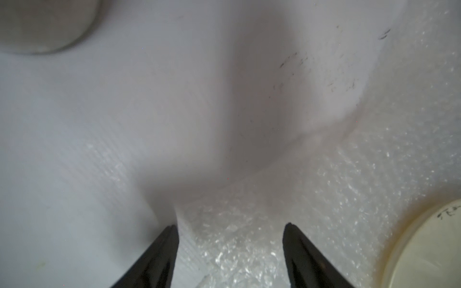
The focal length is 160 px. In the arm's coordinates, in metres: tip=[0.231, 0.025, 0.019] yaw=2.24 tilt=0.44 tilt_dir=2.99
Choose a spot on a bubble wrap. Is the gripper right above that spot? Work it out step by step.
Bubble wrap: pixel (249, 249)
Going straight down, the gripper lands at: (222, 217)
Gap right in the picture: about 0.020 m
Gap up in the picture: about -0.029 m
Picture right, in the arm's axes = (cos(yaw), sin(yaw)) = (cos(2.24), sin(2.24)) = (-0.620, 0.784)
Picture up, in the arm's axes = (-sin(yaw), cos(yaw)) = (-0.784, -0.620)
Move = gap right * picture right + gap up * picture up = 0.020 * (-0.620, 0.784) + (-0.029) * (-0.784, -0.620) = (0.010, 0.034) m
New position = tip + move = (0.231, 0.025) + (0.010, 0.034) = (0.241, 0.059) m
Length of the move = sqrt(0.010^2 + 0.034^2) = 0.035 m
Lined up (within 0.02 m)? 0.035 >= 0.02, so no
